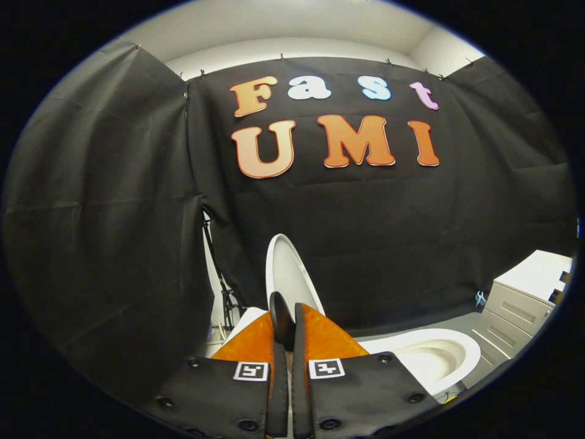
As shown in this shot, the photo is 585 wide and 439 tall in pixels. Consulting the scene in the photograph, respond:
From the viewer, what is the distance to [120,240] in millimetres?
558

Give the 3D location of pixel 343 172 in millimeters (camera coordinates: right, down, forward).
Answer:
(273, -290, 1012)

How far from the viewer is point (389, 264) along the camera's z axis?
3.579 ft

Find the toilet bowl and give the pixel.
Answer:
(436, 360)

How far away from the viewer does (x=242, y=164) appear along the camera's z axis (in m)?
1.068

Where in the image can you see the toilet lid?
[289,277]

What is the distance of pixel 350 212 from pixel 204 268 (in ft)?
3.114

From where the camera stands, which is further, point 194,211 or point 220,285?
point 220,285

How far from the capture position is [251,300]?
1357 mm

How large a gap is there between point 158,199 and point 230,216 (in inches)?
18.92

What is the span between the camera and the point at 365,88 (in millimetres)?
931

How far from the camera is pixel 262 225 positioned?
1.145 meters

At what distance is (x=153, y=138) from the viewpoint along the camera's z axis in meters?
0.745

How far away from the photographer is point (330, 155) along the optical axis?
99.8 cm

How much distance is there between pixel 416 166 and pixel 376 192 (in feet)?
1.075

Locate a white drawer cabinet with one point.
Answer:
[515,308]

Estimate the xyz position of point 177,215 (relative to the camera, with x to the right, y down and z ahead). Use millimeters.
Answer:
(-606, -30, 933)

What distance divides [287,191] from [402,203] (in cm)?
65.9
